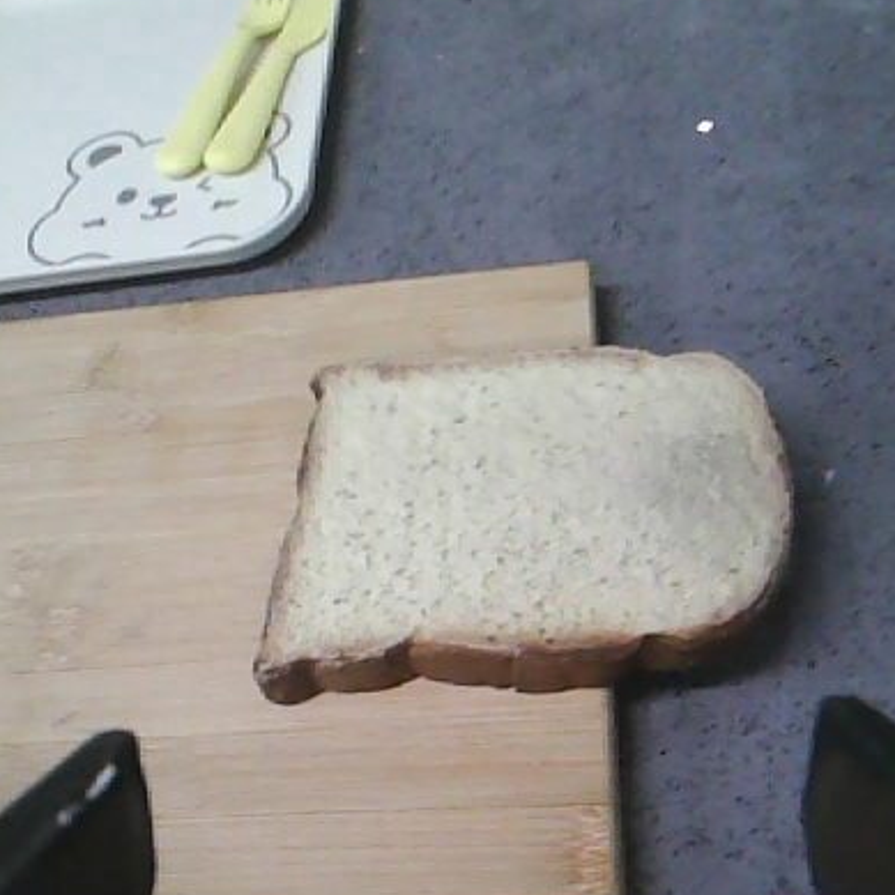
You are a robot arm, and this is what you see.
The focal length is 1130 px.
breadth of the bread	13.5 centimetres.
